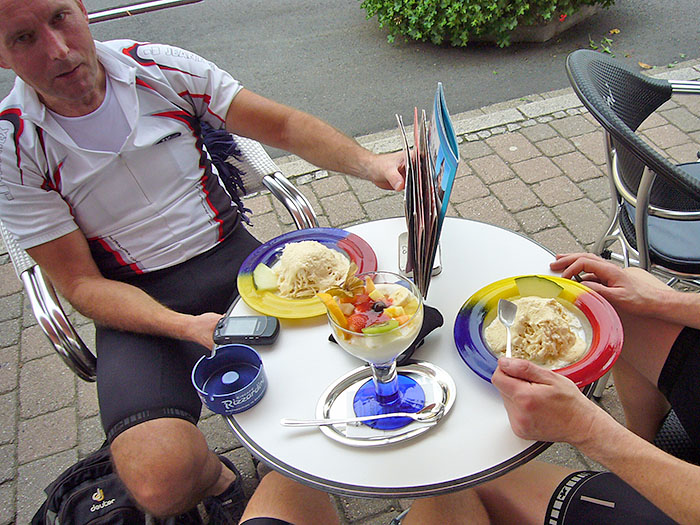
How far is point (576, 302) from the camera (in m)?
0.82
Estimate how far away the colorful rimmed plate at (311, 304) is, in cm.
98.8
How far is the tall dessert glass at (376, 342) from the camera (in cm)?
71.8
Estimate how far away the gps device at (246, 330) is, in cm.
94.7
